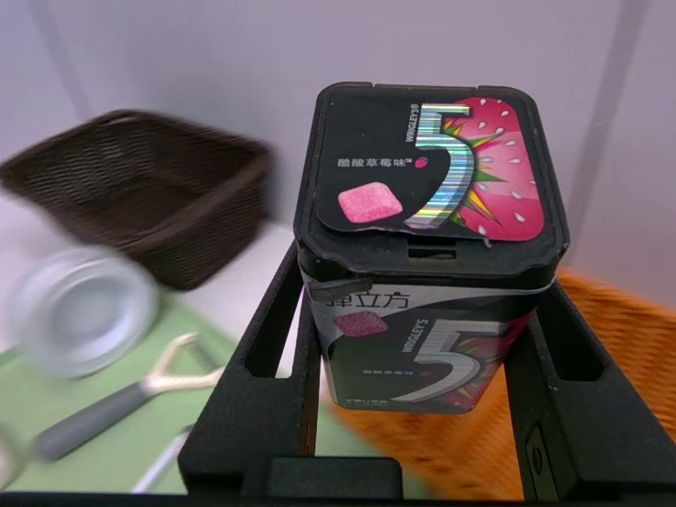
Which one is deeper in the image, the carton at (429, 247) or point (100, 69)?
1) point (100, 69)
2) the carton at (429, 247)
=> 1
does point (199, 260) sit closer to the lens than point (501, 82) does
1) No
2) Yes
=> 1
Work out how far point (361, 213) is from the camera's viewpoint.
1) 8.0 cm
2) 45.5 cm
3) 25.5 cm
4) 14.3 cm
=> 1
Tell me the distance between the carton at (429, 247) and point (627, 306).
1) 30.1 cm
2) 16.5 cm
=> 1
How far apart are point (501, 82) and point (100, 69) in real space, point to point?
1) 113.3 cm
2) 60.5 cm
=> 2
